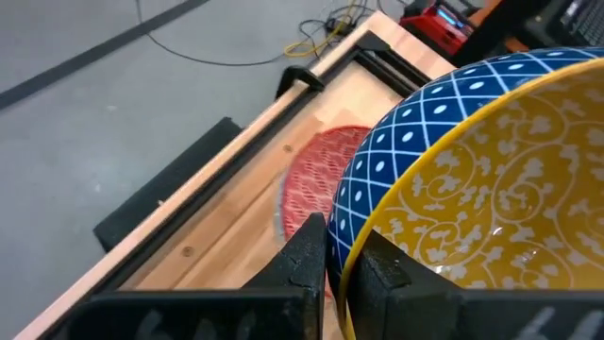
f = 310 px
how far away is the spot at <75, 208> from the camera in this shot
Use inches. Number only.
44.2
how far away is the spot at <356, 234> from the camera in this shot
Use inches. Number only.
3.0
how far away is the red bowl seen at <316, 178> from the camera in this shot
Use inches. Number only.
7.8
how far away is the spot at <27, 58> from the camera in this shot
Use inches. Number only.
51.4
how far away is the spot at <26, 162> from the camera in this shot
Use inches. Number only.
45.1
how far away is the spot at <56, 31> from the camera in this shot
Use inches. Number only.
54.5
